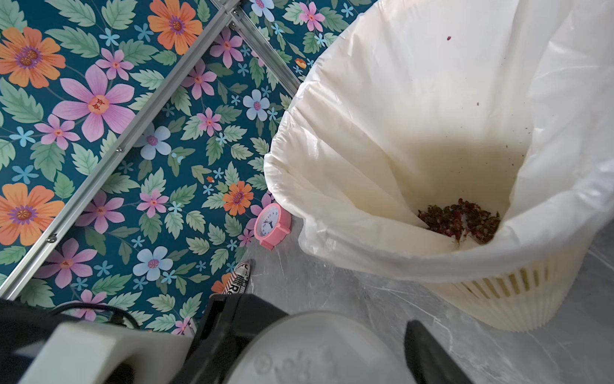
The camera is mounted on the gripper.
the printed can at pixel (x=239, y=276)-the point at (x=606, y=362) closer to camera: The point at (x=606, y=362)
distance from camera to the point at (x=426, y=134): 33 cm
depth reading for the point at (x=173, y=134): 65 cm
